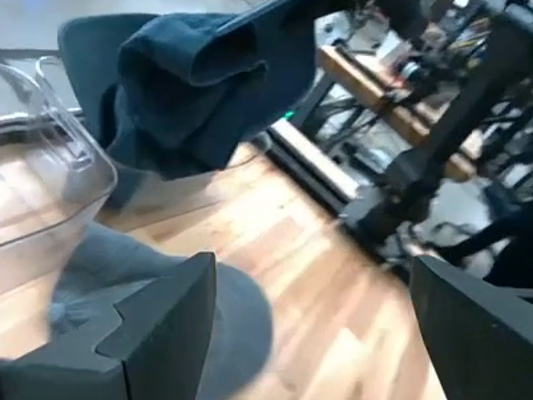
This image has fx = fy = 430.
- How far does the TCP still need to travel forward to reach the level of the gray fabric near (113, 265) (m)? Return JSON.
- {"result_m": 0.242}
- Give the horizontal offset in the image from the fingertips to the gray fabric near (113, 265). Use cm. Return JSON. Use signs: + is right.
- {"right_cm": -16.2}
